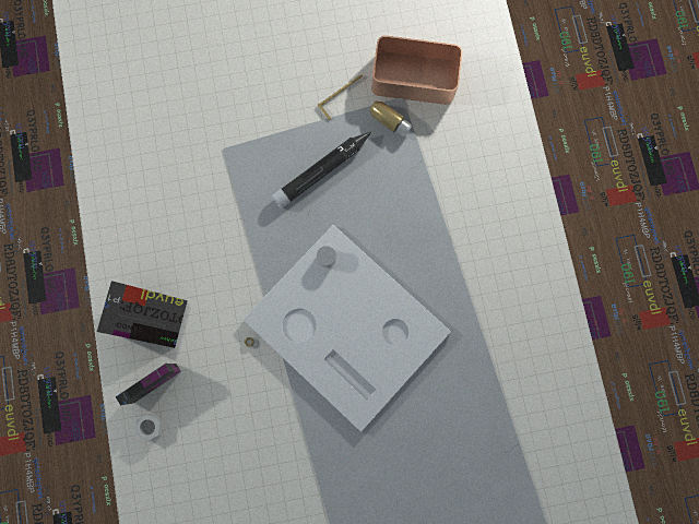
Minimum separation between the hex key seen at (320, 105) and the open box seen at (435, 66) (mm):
12
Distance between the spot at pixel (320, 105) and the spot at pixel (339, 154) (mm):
71
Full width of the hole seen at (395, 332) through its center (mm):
30
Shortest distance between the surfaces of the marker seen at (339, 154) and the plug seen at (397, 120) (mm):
16
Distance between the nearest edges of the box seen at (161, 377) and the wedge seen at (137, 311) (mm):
17
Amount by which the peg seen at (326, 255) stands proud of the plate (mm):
17
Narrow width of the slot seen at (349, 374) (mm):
16
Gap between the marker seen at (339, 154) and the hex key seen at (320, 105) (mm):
35
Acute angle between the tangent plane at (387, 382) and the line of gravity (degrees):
90
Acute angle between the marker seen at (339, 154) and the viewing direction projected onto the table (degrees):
53
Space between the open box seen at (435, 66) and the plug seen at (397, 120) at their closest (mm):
13
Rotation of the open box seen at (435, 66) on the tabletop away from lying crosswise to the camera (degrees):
8
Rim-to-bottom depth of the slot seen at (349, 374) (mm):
4
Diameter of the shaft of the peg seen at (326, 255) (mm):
22
